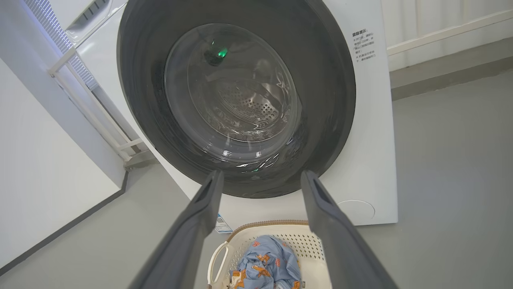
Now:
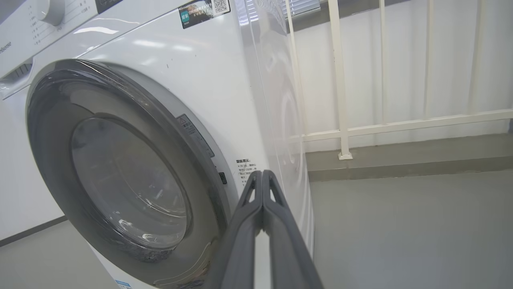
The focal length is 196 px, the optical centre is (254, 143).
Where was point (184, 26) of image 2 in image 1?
out of view
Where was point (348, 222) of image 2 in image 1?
[399, 134]
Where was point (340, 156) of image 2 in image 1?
hidden
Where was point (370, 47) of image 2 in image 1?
out of view
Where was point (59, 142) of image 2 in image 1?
[153, 66]
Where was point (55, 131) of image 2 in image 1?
[151, 53]
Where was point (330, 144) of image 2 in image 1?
hidden
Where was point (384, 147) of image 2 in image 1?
[417, 66]
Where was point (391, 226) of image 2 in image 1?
[442, 129]
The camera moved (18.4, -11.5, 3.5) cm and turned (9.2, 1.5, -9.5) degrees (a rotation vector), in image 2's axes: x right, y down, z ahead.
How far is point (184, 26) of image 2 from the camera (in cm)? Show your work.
Match in image 1: out of view, so can't triangulate
Depth: about 21.9 cm
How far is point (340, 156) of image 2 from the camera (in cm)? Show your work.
Match in image 1: hidden, so can't triangulate
Depth: about 99.3 cm
